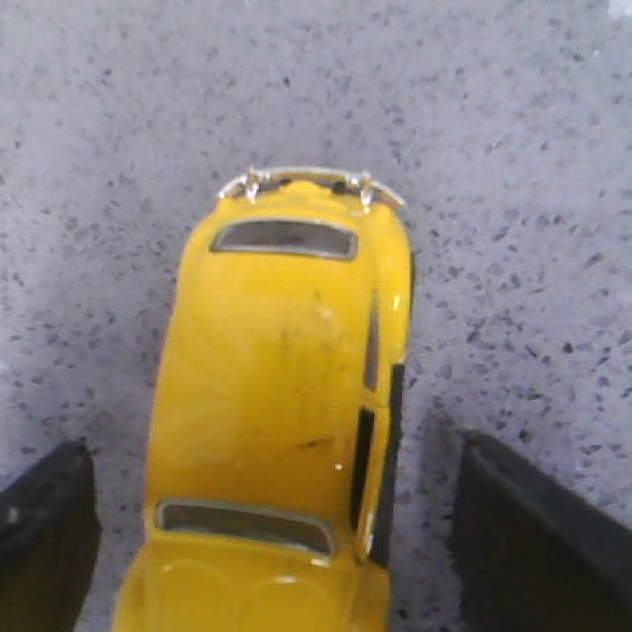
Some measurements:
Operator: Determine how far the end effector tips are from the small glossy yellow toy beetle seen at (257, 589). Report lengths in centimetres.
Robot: About 1.0 cm
